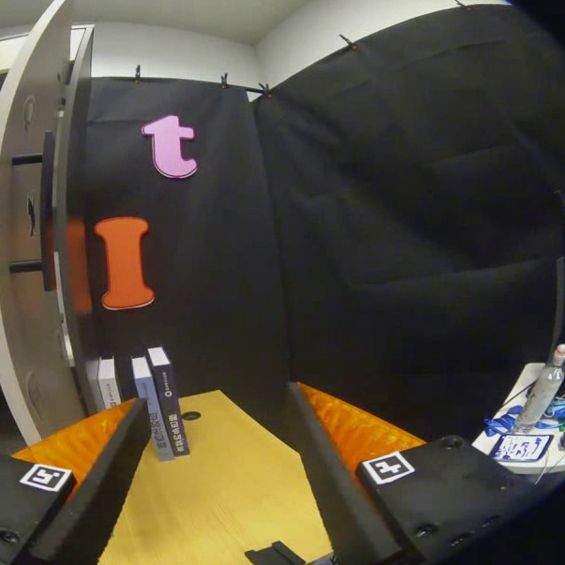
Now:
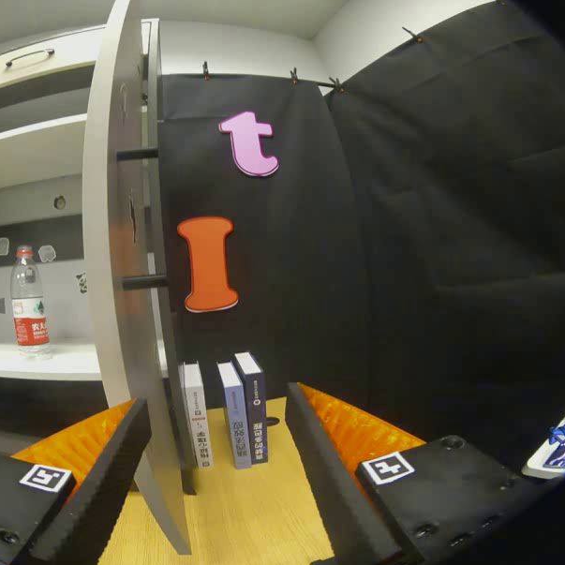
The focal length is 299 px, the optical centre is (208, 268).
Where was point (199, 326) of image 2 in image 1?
[116, 323]
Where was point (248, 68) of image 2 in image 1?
[181, 73]
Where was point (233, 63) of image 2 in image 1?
[168, 67]
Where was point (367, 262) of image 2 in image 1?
[282, 261]
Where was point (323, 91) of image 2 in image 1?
[251, 96]
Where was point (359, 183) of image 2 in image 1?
[276, 185]
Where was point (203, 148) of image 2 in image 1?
[125, 150]
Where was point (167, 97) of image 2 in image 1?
[94, 100]
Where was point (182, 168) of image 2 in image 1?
[101, 169]
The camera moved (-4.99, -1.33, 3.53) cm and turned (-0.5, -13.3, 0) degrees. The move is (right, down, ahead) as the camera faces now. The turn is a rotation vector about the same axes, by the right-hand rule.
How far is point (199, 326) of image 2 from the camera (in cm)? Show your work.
Match in image 1: (116, 323)
Lens distortion: too large to triangulate
Estimated depth: about 89.4 cm
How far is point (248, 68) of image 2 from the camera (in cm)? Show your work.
Match in image 1: (181, 73)
Lens distortion: too large to triangulate
Estimated depth: about 132.5 cm
